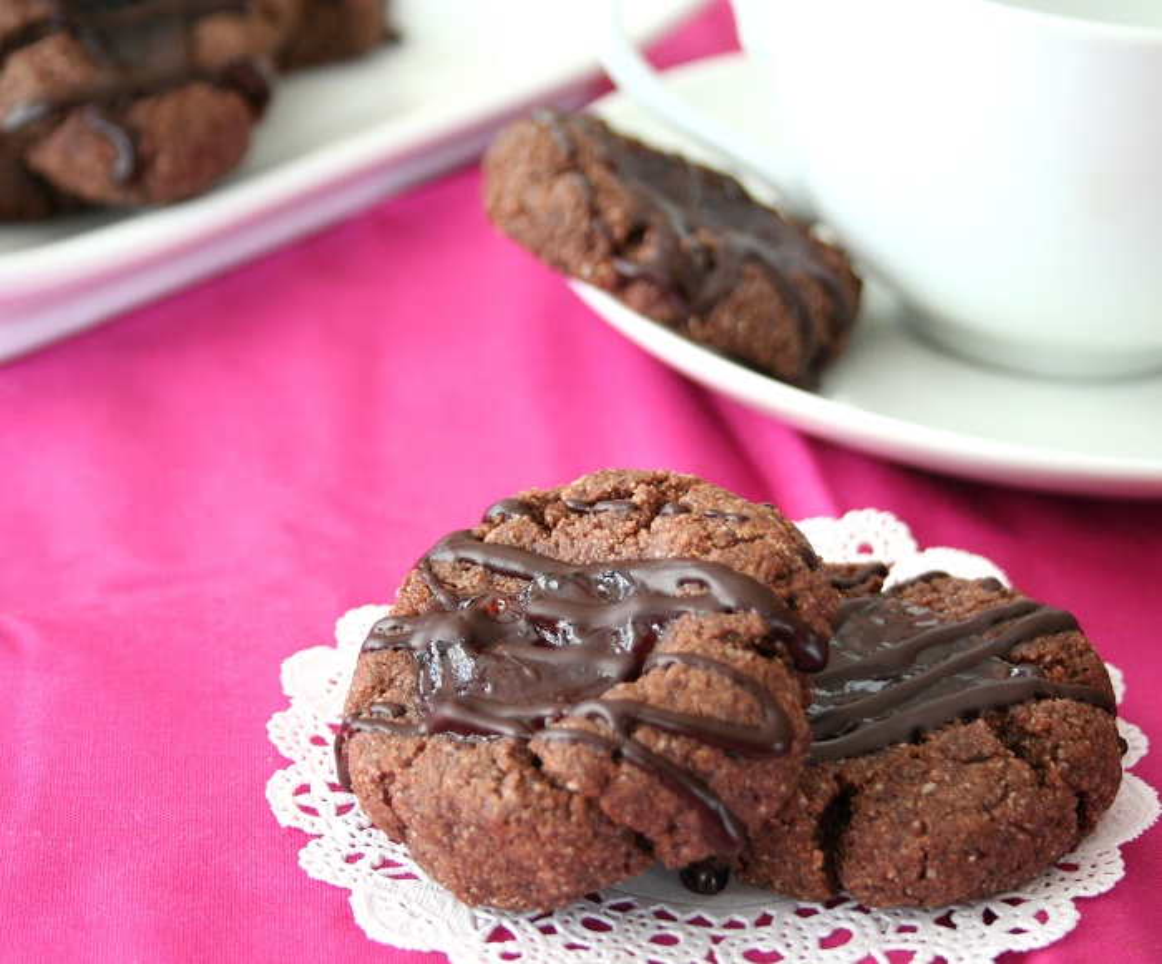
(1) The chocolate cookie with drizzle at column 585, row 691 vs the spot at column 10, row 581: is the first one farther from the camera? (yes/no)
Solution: No
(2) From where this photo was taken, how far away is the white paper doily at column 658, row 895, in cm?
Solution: 27.2 cm
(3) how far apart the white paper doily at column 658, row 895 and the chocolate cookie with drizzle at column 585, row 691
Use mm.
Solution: 30 mm
